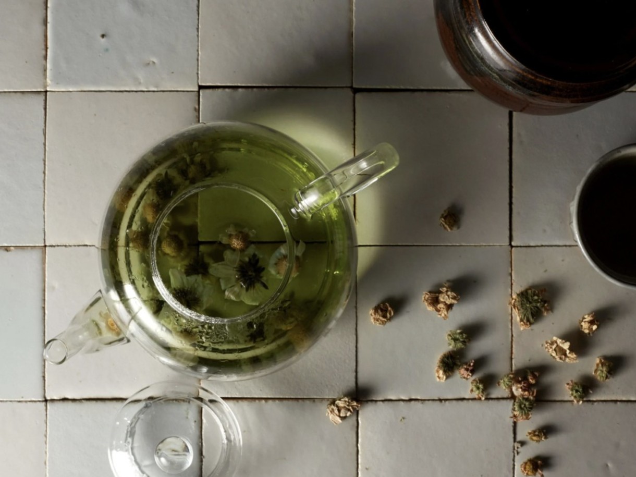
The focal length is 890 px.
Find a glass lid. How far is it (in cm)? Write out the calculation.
Location: (174, 439)
Endpoints: (111, 439), (240, 437)
Apparent size = sqrt((240 - 111)^2 + (439 - 437)^2) = 129 px
Actual size: about 7.4 cm
Depth = focal length * actual size / apparent size = 890 * 7.4 / 129 = 51.1 cm
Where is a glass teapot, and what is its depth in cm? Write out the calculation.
Location: (224, 253)
Endpoints: (47, 358), (394, 151)
Apparent size = sqrt((394 - 47)^2 + (358 - 151)^2) = 404 px
Actual size: about 20.5 cm
Depth = focal length * actual size / apparent size = 890 * 20.5 / 404 = 45.2 cm
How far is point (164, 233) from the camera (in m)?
0.437
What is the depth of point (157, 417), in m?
0.508
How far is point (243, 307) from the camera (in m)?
0.437
